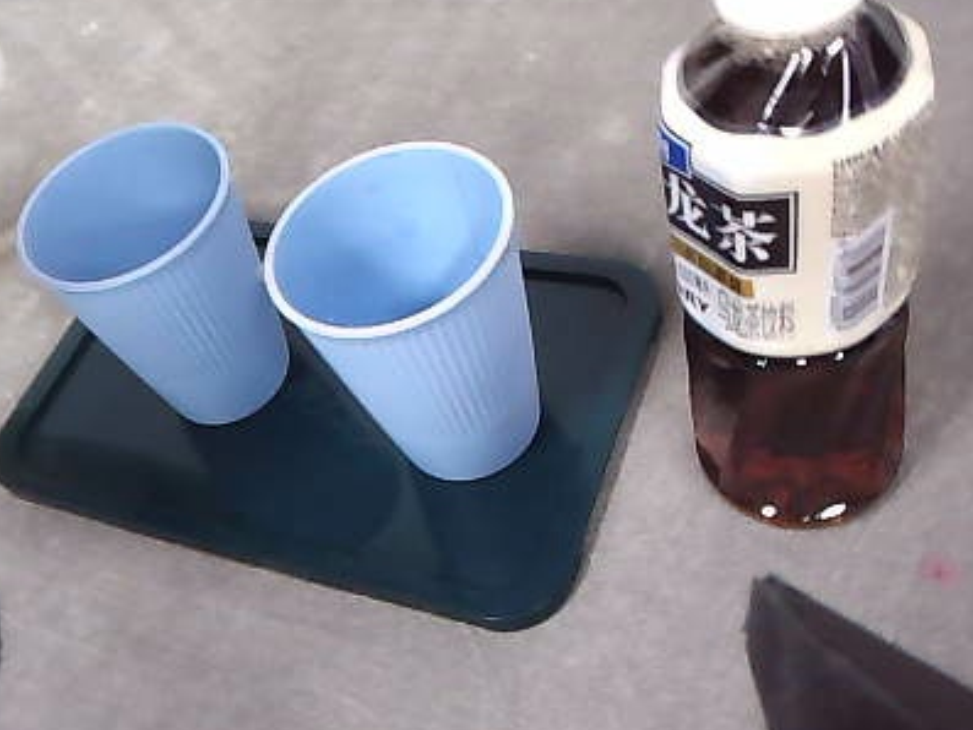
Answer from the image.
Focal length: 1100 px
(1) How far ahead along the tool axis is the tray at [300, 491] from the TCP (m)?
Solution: Roughly 0.279 meters.
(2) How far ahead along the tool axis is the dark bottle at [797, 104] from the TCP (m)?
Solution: Roughly 0.140 meters.
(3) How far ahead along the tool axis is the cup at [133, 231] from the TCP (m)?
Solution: Roughly 0.330 meters.
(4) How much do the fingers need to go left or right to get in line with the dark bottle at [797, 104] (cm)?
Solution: 9.2 centimeters to the right.
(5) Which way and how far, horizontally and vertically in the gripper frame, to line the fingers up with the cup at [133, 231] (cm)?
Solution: 9.7 centimeters to the left; 4.4 centimeters down.
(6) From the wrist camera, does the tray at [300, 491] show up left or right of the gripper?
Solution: Left.
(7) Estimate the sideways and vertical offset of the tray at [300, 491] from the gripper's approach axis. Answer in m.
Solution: 0.029 meters to the left; 0.135 meters down.
